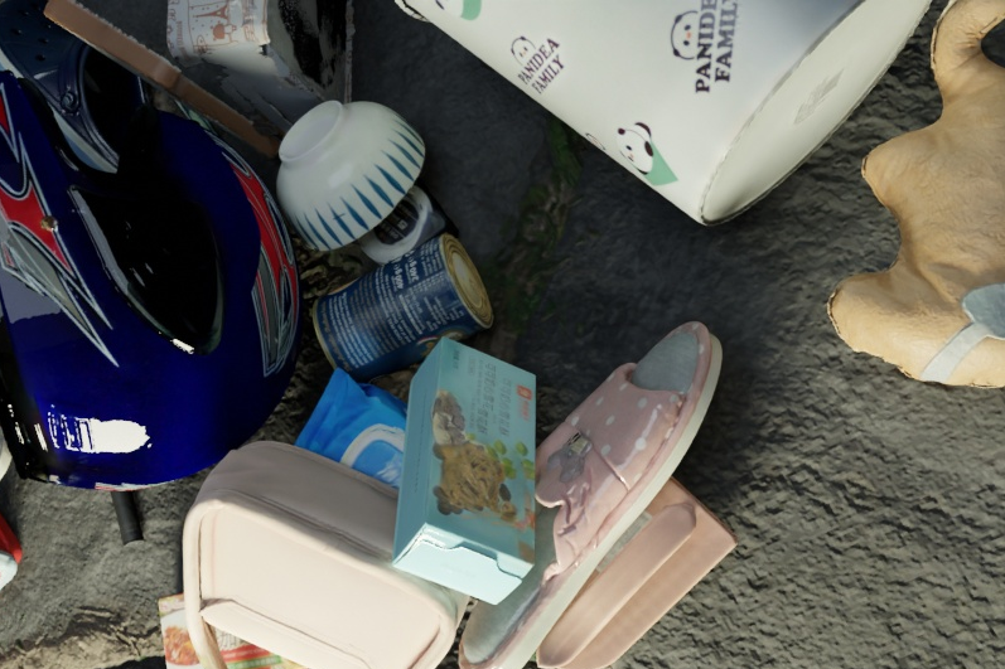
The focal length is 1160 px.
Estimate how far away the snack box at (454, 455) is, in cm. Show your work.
Opposite edges: (483, 352), (459, 593)
True size: about 15.6 cm
Apparent size = sqrt((483 - 459)^2 + (593 - 352)^2) = 242 px
Depth = focal length * true size / apparent size = 1160 * 15.6 / 242 = 74.8 cm
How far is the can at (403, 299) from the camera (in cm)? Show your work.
Opposite edges: (323, 352), (479, 273)
True size: about 12.6 cm
Apparent size = sqrt((479 - 323)^2 + (352 - 273)^2) = 175 px
Depth = focal length * true size / apparent size = 1160 * 12.6 / 175 = 83.5 cm
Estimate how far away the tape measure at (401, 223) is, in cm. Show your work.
Opposite edges: (375, 263), (437, 203)
True size: about 6.5 cm
Apparent size = sqrt((437 - 375)^2 + (263 - 203)^2) = 86 px
Depth = focal length * true size / apparent size = 1160 * 6.5 / 86 = 87.7 cm
